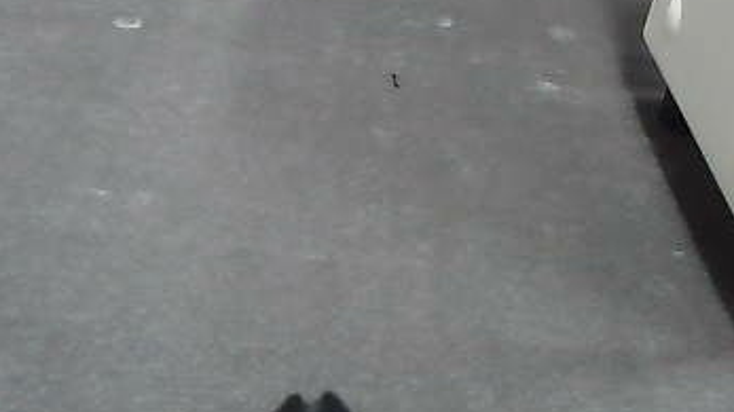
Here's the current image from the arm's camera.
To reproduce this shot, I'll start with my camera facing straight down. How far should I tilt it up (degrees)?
56 deg
